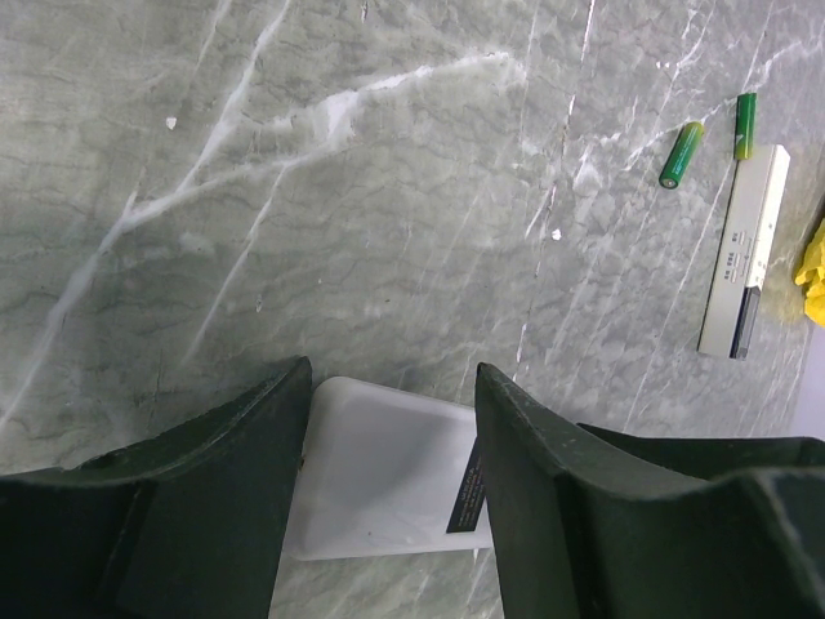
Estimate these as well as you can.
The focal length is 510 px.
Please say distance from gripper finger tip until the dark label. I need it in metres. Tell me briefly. About 0.072 m straight-line.
